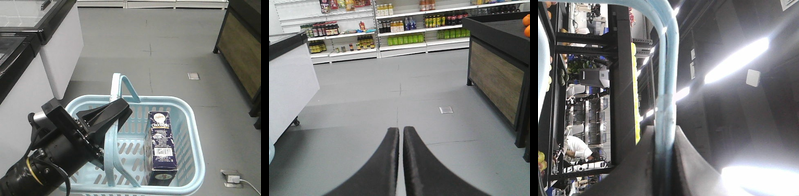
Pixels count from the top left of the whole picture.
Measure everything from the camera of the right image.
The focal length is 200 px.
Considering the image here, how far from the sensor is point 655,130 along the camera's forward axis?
0.11 metres

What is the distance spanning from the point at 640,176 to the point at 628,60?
4.903 ft

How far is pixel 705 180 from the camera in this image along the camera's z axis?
0.221 ft

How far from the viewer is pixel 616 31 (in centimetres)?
156.3

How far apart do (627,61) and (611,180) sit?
148.9cm

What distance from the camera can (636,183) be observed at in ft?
0.21

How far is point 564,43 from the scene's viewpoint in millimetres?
2046

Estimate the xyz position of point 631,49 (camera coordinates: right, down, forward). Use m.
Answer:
(-0.251, -0.299, 1.546)

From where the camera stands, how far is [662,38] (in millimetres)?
104

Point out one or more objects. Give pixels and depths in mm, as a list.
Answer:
- handles (668, 81): 104 mm

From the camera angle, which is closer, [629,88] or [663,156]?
[663,156]

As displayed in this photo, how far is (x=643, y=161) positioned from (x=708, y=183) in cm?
2.6

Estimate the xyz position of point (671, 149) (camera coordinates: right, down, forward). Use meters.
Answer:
(0.004, 0.028, 0.093)

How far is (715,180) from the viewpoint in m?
0.07

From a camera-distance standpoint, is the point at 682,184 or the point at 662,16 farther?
the point at 662,16

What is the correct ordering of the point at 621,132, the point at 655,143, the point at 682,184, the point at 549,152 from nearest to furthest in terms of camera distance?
the point at 682,184 → the point at 655,143 → the point at 621,132 → the point at 549,152

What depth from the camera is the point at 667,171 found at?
9.8cm

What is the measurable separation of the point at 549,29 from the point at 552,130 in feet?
2.58
